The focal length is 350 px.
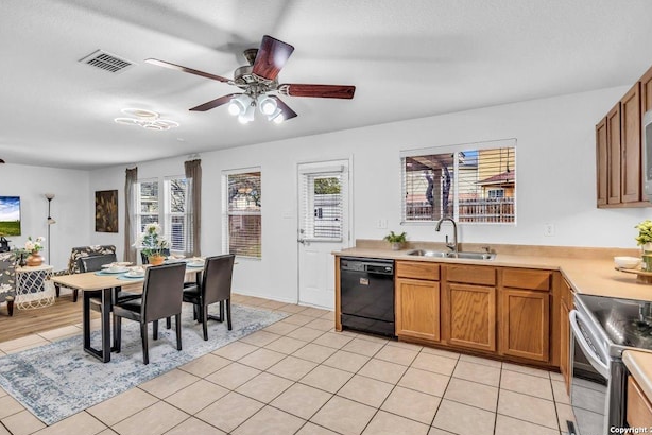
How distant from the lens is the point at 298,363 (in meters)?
2.97

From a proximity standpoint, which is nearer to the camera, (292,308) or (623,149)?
(623,149)

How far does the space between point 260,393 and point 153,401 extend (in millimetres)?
721

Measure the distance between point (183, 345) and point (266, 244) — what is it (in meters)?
2.03

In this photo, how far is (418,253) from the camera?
371 centimetres

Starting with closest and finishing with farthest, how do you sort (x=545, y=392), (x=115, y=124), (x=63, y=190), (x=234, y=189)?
(x=545, y=392) → (x=115, y=124) → (x=234, y=189) → (x=63, y=190)

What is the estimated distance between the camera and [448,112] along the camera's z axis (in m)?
3.64

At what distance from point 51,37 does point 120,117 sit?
5.84ft

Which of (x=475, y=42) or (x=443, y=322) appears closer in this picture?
(x=475, y=42)

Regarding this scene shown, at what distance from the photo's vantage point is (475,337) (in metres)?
3.00

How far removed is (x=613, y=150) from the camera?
99.3 inches

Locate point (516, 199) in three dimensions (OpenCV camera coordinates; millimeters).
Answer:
(1855, -170, 3342)

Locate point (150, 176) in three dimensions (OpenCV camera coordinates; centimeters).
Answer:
(-337, -78, 668)

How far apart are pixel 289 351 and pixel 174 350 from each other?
1.07m

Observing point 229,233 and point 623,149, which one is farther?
point 229,233

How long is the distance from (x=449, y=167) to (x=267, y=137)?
2488 mm

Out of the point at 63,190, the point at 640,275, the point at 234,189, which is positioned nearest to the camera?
the point at 640,275

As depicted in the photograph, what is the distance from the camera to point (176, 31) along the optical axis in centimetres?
200

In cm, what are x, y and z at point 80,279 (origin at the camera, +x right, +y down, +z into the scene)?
(-216, 55, 307)

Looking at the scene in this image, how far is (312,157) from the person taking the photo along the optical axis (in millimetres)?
4681

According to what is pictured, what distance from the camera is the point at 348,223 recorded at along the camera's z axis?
4.38 meters

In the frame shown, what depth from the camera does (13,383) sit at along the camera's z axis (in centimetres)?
265

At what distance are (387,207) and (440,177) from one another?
27.2 inches
